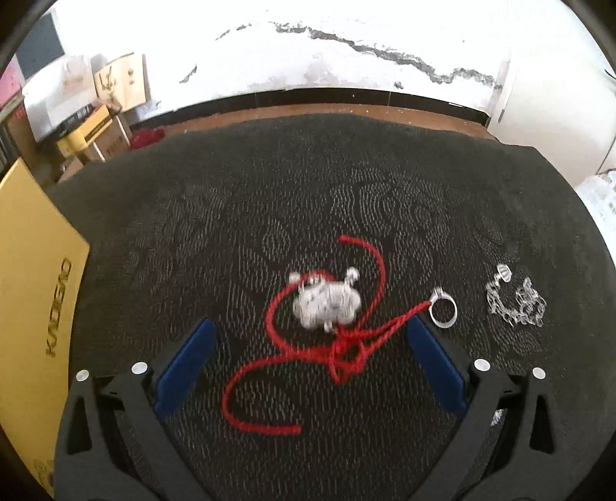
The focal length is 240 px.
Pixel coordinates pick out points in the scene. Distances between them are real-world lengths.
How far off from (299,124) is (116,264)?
21.3cm

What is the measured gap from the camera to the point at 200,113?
1.150 m

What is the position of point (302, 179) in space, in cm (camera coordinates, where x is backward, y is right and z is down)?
(-17.0, -0.5, -5.2)

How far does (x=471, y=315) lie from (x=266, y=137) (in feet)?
0.726

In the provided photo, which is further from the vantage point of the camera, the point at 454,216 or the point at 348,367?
the point at 454,216

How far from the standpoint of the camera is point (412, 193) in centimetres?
16.2

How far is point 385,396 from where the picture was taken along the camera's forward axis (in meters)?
0.092

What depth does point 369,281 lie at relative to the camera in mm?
126

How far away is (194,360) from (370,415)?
0.273 feet

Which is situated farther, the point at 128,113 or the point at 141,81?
the point at 128,113

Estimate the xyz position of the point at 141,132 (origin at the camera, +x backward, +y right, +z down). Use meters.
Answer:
(-0.986, -0.972, -0.679)

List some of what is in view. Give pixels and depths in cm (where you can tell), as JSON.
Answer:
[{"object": "red cord", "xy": [310, 354]}, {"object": "yellow box", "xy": [35, 301]}, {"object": "silver pendant", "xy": [325, 305], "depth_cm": 11.3}, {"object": "silver chain", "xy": [530, 315]}, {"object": "dark patterned mat", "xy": [270, 200], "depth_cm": 15.9}, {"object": "silver ring", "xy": [444, 311]}]

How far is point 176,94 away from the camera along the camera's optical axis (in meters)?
1.014

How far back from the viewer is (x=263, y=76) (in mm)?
1031

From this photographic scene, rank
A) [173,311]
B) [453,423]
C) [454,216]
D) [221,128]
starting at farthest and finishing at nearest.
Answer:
1. [221,128]
2. [454,216]
3. [173,311]
4. [453,423]

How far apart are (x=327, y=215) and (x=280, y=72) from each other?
51.10 inches

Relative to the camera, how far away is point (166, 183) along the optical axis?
0.176 meters

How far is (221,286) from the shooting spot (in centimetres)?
12.5
